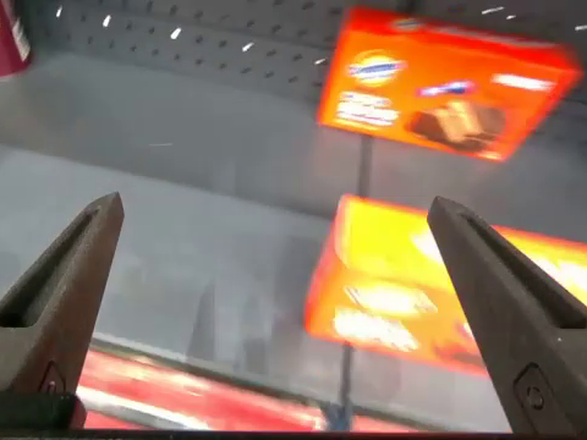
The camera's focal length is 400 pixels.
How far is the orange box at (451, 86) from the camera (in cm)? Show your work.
Actual span: about 19.4 cm
Edges: (332, 63), (551, 107)
Apparent span = sqrt((551 - 332)^2 + (107 - 63)^2) = 223 px
Distance from the camera = focal length * actual span / apparent span = 400 * 19.4 / 223 = 34.8 cm
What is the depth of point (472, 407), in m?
0.26
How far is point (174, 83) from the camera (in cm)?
43.2
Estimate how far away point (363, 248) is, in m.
0.21
